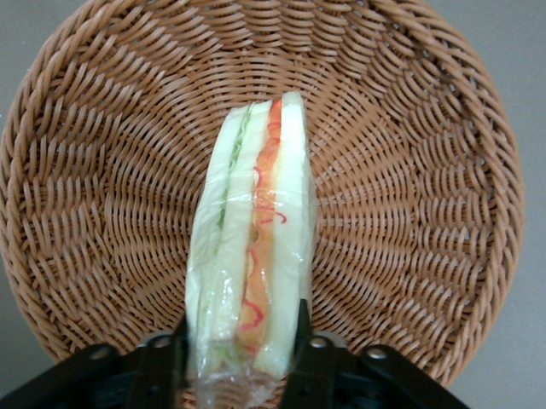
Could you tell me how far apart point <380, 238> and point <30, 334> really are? approx. 10.9 inches
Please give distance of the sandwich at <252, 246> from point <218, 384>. approx. 2.1 inches
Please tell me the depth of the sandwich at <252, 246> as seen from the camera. approx. 5.3 inches
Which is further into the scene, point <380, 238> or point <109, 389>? point <380, 238>
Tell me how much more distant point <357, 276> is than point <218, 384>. approx. 4.2 inches
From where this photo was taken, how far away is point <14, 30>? approx. 8.7 inches
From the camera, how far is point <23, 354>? approx. 10.3 inches
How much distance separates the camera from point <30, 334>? approx. 10.2 inches
